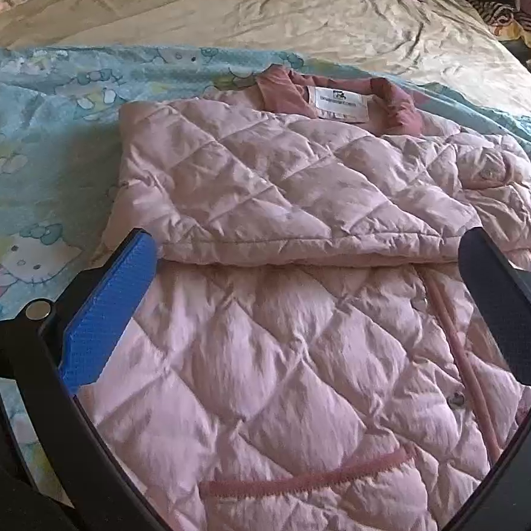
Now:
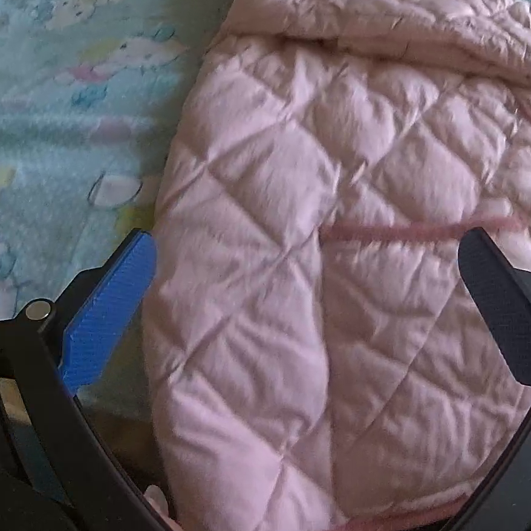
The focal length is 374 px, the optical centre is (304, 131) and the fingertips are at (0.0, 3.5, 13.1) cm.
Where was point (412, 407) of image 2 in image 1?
out of view
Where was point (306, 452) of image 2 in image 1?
out of view
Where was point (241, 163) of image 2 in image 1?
[123, 428]
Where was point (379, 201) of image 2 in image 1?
[255, 457]
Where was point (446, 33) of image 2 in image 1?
[343, 248]
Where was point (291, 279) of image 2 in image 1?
[178, 524]
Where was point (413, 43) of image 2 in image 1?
[306, 259]
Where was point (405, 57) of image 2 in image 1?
[300, 263]
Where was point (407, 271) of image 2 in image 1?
[279, 521]
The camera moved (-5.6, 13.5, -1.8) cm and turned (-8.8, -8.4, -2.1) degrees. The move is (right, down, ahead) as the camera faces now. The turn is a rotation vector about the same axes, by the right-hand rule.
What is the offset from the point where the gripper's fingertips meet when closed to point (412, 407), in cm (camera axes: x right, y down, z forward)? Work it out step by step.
Match in image 1: out of view, so can't triangulate
Depth by eye ≈ 14.1 cm
Right of the camera ≈ 5.3 cm
Down from the camera ≈ 13.6 cm
Offset = (right, down, depth) - fingertips = (5.3, 13.6, 14.1) - (0.0, 3.5, 13.1) = (5.3, 10.1, 1.0) cm
Between the fingers? no
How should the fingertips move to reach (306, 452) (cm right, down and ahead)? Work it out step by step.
Match in image 1: out of view, so can't triangulate
Depth by eye ≈ 12.7 cm
Right of the camera ≈ 0.1 cm
Down from the camera ≈ 15.1 cm
Offset = (right, down, depth) - fingertips = (0.1, 15.1, 12.7) - (0.0, 3.5, 13.1) = (0.1, 11.6, -0.4) cm
Between the fingers? no
